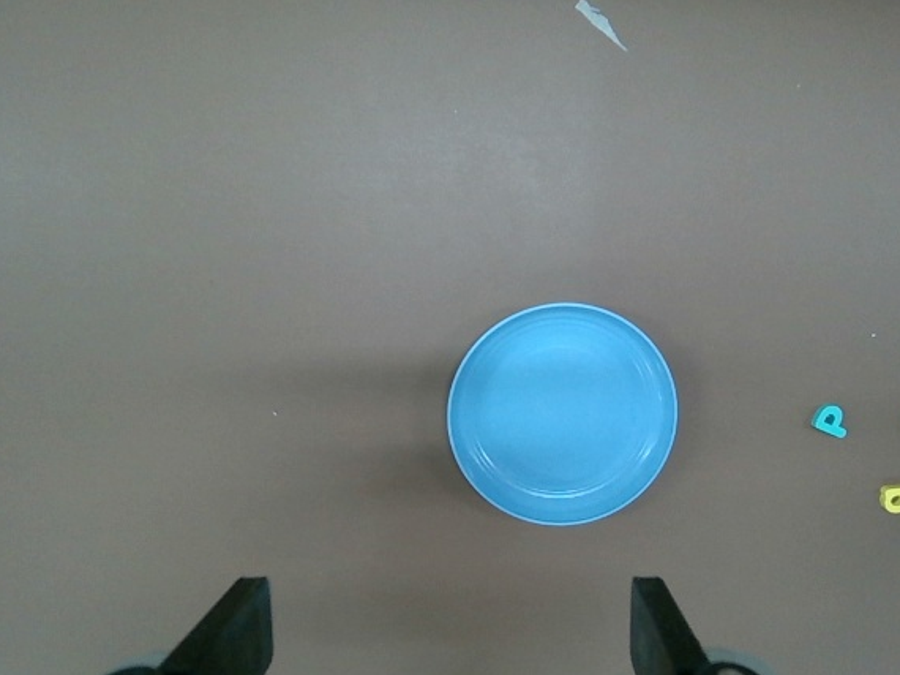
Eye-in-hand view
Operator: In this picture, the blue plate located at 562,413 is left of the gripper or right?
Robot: Right, that's it.
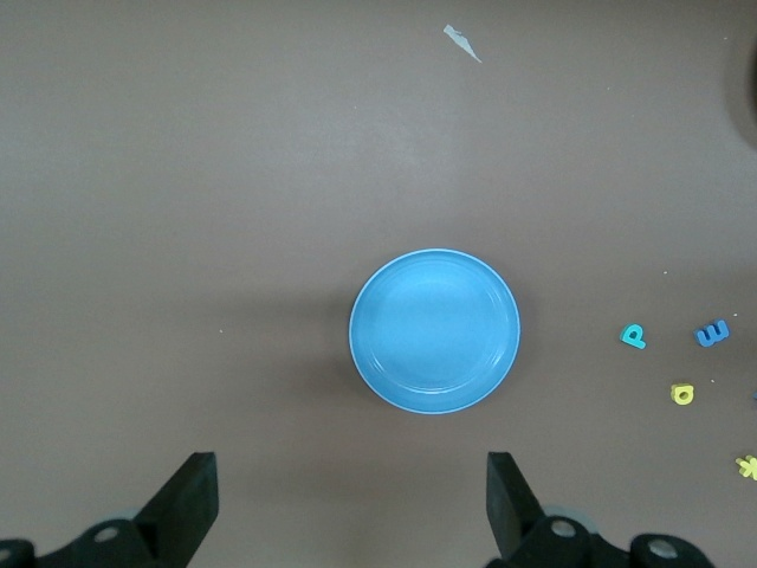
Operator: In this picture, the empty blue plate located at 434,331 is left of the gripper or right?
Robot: Right, that's it.
